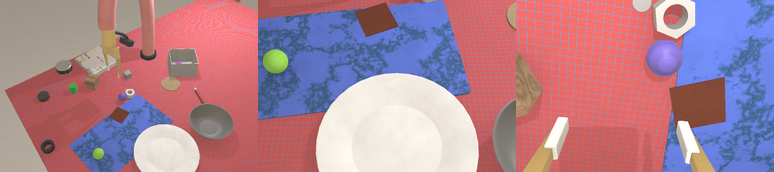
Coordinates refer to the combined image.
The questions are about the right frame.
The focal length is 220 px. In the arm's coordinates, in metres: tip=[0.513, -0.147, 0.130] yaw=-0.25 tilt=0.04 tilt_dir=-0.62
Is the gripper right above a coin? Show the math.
Coin: pixel (641, 2)
Going straight down, the gripper lands at: (621, 49)
Gap right in the image ≈ 0.020 m
Gap up in the image ≈ 0.054 m
Image right, in the arm's axes = (cos(yaw), sin(yaw)) = (cos(-0.25), sin(-0.25)) = (0.969, -0.247)
Image up, in the arm's axes = (-sin(yaw), cos(yaw)) = (0.247, 0.969)
Move = gap right * image right + gap up * image up = 0.020 * (0.969, -0.247) + 0.054 * (0.247, 0.969) = (0.033, 0.047) m
New position = tip + move = (0.513, -0.147) + (0.033, 0.047) = (0.546, -0.100) m
Distance to move = sqrt(0.033^2 + 0.047^2) = 0.057 m
Lined up (within 0.02 m)? 0.057 >= 0.02, so no
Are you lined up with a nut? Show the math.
Nut: pixel (682, 23)
Going straight down, the gripper lands at: (621, 49)
Gap right in the image ≈ 0.062 m
Gap up in the image ≈ 0.035 m
Image right, in the arm's axes = (cos(yaw), sin(yaw)) = (cos(-0.25), sin(-0.25)) = (0.969, -0.247)
Image up, in the arm's axes = (-sin(yaw), cos(yaw)) = (0.247, 0.969)
Move = gap right * image right + gap up * image up = 0.062 * (0.969, -0.247) + 0.035 * (0.247, 0.969) = (0.069, 0.019) m
New position = tip + move = (0.513, -0.147) + (0.069, 0.019) = (0.582, -0.128) m
Distance to move = sqrt(0.069^2 + 0.019^2) = 0.072 m
Lined up (within 0.02 m)? 0.072 >= 0.02, so no
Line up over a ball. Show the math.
Ball: pixel (664, 58)
Going straight down, the gripper lands at: (621, 49)
Gap right in the image ≈ 0.043 m
Gap up in the image ≈ 0.005 m (as if seen from straight overhead; perspective puts the point's pixel below the landing spot)
Image right, in the arm's axes = (cos(yaw), sin(yaw)) = (cos(-0.25), sin(-0.25)) = (0.969, -0.247)
Image up, in the arm's axes = (-sin(yaw), cos(yaw)) = (0.247, 0.969)
Move = gap right * image right + gap up * image up = 0.043 * (0.969, -0.247) + 0.005 * (0.247, 0.969) = (0.043, -0.006) m
New position = tip + move = (0.513, -0.147) + (0.043, -0.006) = (0.556, -0.153) m
Distance to move = sqrt(0.043^2 + (-0.006)^2) = 0.043 m
Lined up to begin with (within 0.02 m)? 0.043 >= 0.02, so no
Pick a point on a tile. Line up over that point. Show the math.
Tile: pixel (699, 103)
Going straight down, the gripper lands at: (621, 49)
Gap right in the image ≈ 0.103 m
Gap up in the image ≈ -0.070 m
Image right, in the arm's axes = (cos(yaw), sin(yaw)) = (cos(-0.25), sin(-0.25)) = (0.969, -0.247)
Image up, in the arm's axes = (-sin(yaw), cos(yaw)) = (0.247, 0.969)
Move = gap right * image right + gap up * image up = 0.103 * (0.969, -0.247) + (-0.070) * (0.247, 0.969) = (0.083, -0.093) m
New position = tip + move = (0.513, -0.147) + (0.083, -0.093) = (0.596, -0.240) m
Distance to move = sqrt(0.083^2 + (-0.093)^2) = 0.125 m
Lined up to begin with (within 0.02 m)? 0.125 >= 0.02, so no
